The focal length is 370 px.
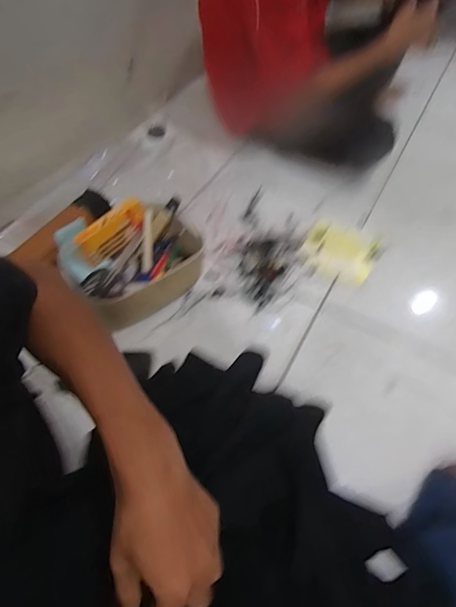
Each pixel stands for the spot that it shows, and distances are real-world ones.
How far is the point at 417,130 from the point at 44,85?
0.994 meters

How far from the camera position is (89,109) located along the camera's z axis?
0.918 meters

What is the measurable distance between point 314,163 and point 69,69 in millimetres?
615

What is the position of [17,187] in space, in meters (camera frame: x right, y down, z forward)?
(-0.469, -0.260, 0.830)

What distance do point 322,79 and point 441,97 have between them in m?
0.603

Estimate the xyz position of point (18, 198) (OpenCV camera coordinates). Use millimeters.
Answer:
(-469, -236, 834)

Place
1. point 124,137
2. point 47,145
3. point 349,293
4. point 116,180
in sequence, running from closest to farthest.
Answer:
point 349,293 < point 47,145 < point 116,180 < point 124,137

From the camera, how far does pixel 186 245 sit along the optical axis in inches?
30.94

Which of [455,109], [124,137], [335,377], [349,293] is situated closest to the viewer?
[335,377]

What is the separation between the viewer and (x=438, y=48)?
1308mm

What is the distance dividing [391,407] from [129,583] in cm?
51.0

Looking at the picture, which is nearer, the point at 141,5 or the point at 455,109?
the point at 141,5

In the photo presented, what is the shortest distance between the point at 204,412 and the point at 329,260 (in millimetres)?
481

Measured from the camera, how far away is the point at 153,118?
3.466 feet

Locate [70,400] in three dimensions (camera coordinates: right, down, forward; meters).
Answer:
(-0.273, 0.168, 0.643)

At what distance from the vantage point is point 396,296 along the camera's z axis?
0.770 metres

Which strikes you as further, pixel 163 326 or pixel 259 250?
pixel 259 250

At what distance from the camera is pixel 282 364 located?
2.204 feet

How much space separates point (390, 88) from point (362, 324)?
829 millimetres

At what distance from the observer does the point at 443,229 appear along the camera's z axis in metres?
0.880

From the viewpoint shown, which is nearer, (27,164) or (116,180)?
(27,164)

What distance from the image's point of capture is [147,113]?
1.060 meters

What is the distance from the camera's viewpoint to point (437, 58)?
4.219ft
